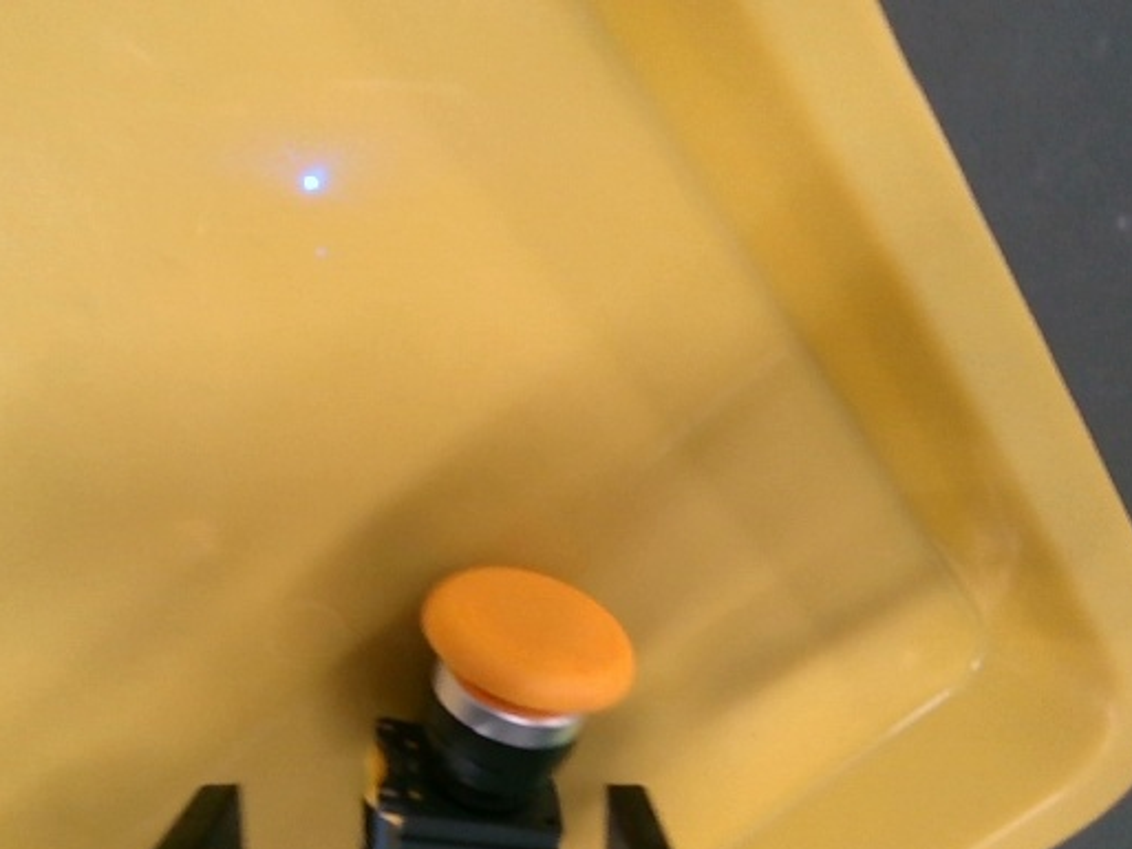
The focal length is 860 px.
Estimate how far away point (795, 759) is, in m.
0.202
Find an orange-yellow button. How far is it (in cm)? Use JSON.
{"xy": [521, 638], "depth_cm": 14.6}
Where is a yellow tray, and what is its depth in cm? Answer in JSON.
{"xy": [186, 329], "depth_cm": 14.5}
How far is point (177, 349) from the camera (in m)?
0.146
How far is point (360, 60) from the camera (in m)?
0.132
